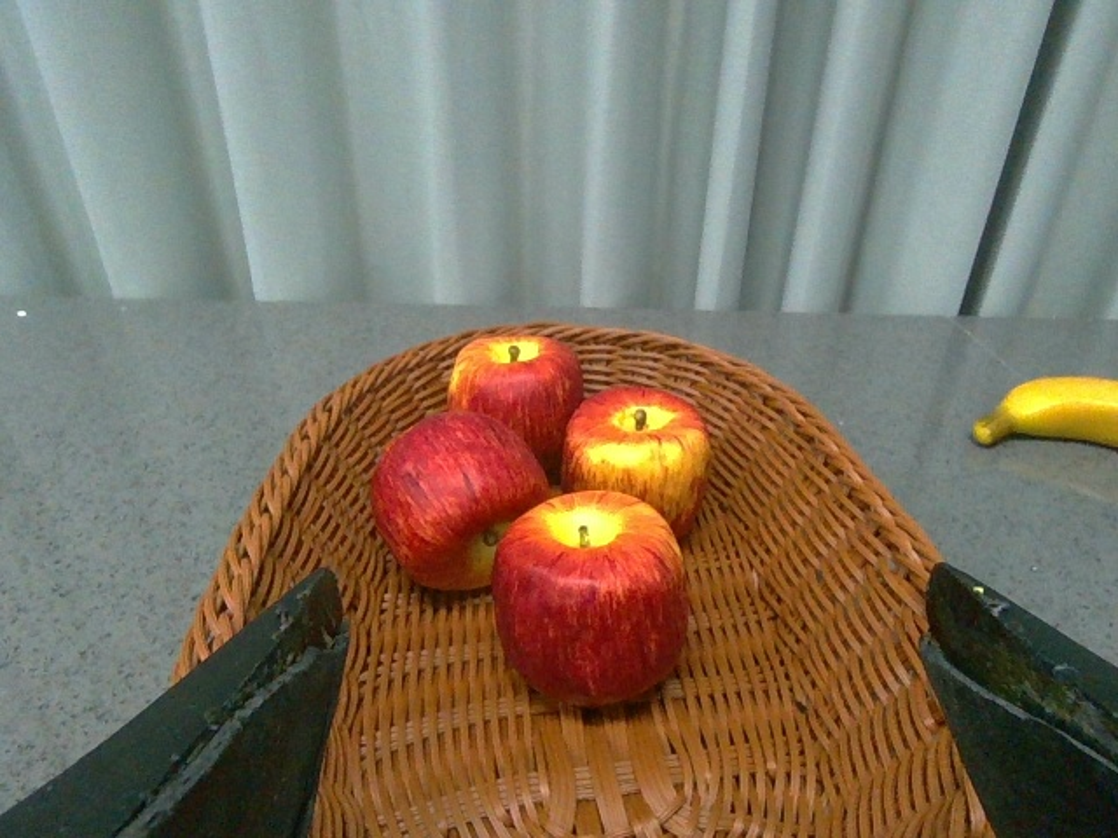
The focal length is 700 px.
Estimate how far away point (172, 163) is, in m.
0.60
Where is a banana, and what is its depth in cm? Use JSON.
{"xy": [1057, 409], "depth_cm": 42.7}
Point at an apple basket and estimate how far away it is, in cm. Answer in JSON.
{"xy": [793, 723], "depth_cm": 24.1}
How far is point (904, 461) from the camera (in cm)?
41.7
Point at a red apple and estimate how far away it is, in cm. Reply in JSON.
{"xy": [638, 440], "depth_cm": 28.8}
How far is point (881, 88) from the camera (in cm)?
55.1
